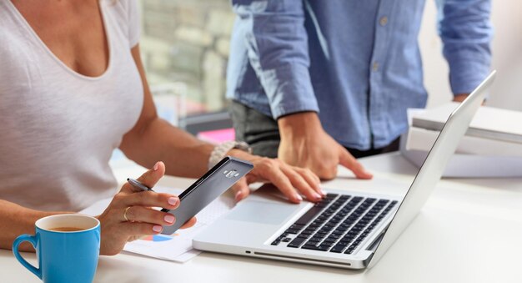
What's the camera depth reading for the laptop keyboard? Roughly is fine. It's about 4 feet away.
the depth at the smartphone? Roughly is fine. Around 4 feet.
